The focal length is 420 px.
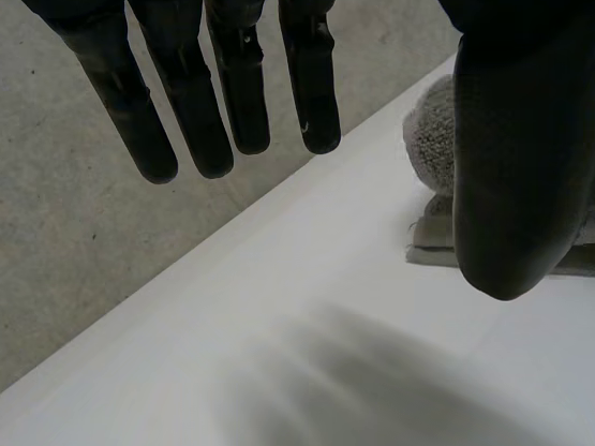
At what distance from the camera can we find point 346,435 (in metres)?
0.194

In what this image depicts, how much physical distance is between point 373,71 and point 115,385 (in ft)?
2.224

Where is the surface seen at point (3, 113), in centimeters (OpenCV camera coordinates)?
(-37.9, -14.2, 55.3)

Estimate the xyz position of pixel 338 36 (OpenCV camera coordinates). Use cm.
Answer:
(7.4, -33.5, 76.1)

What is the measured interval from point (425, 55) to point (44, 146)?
2.305 feet

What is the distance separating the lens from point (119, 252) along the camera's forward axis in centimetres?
62.0

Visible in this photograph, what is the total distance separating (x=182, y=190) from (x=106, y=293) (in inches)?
7.37

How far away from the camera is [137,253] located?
631 millimetres

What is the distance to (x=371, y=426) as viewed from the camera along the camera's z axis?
19.1 centimetres

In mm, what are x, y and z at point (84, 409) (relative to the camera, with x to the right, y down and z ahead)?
(-191, 167, 377)

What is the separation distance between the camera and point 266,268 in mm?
425

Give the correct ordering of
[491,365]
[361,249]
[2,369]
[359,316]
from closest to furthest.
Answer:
1. [491,365]
2. [359,316]
3. [361,249]
4. [2,369]

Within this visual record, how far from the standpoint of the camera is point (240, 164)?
69.5 centimetres

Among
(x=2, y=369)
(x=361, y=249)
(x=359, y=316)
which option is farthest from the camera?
(x=2, y=369)

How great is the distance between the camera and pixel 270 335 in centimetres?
30.9

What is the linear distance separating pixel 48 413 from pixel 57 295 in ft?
0.704

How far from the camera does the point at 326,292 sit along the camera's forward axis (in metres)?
0.320

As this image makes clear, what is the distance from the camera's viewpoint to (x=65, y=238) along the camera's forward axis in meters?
0.590

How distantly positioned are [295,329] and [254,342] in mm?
36

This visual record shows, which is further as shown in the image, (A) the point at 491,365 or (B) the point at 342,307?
(B) the point at 342,307

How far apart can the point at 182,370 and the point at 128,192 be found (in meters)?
0.364

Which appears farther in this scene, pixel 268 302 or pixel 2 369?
pixel 2 369

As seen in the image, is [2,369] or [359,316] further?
[2,369]
